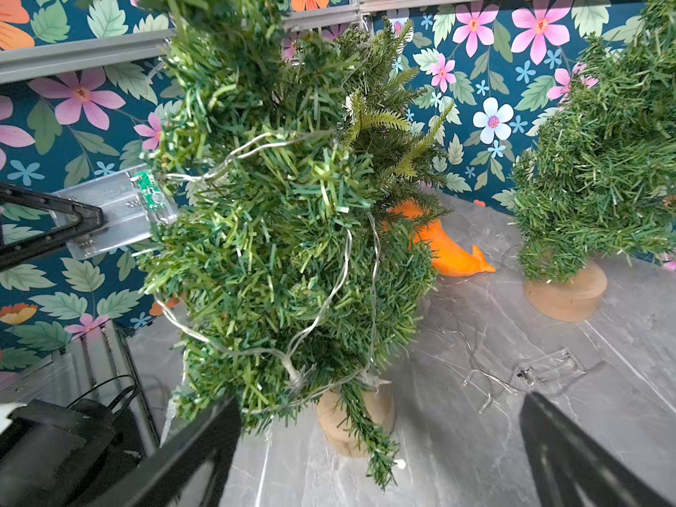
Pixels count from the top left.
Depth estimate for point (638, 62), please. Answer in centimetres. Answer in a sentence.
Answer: Point (638, 62) sits about 22.4 cm away.
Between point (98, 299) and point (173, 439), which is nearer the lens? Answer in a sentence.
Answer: It's point (173, 439).
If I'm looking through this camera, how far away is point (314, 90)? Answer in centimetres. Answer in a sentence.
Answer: The depth is 13.4 cm.
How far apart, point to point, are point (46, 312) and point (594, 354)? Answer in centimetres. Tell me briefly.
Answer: 86.2 cm
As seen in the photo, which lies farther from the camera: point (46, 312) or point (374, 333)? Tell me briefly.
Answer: point (46, 312)
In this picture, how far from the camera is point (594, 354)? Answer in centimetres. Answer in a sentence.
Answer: The depth is 36.0 cm.
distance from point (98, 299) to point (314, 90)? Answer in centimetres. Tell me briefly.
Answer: About 63.3 cm, straight-line.
